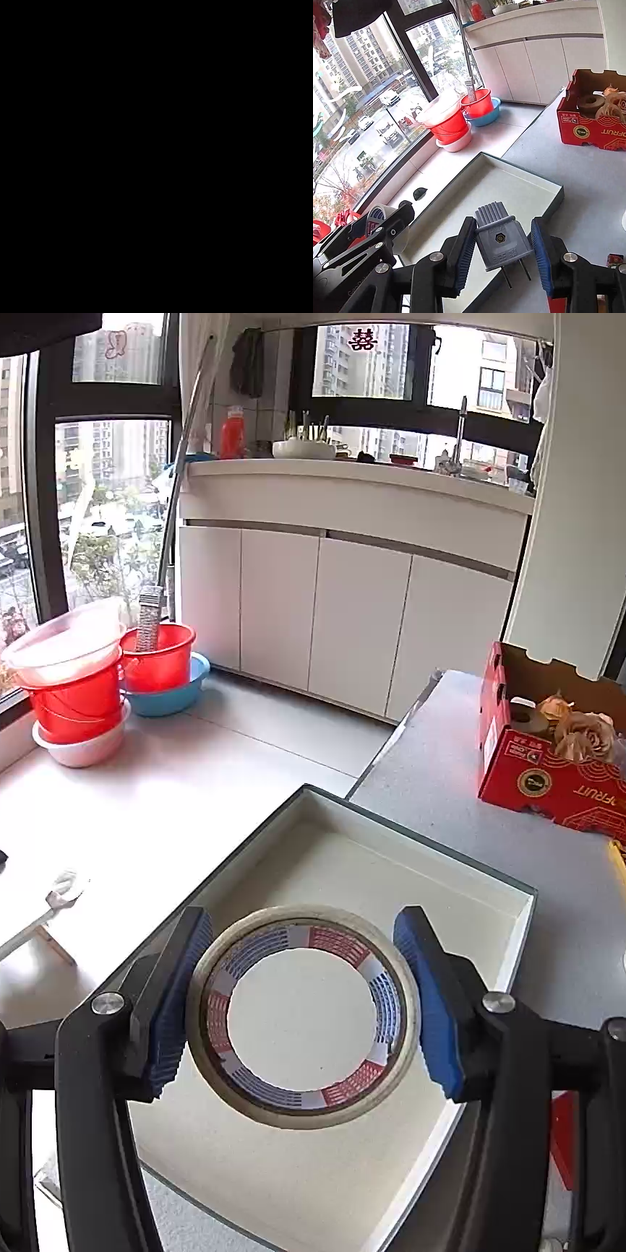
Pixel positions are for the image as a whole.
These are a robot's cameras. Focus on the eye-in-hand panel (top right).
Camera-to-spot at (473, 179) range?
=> 40.8 centimeters.
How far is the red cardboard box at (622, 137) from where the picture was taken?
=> 25.9 centimeters.
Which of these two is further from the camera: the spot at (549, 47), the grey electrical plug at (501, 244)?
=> The spot at (549, 47).
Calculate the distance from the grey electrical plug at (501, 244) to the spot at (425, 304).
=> 6.4 centimeters.
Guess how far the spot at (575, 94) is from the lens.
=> 40.7 centimeters.
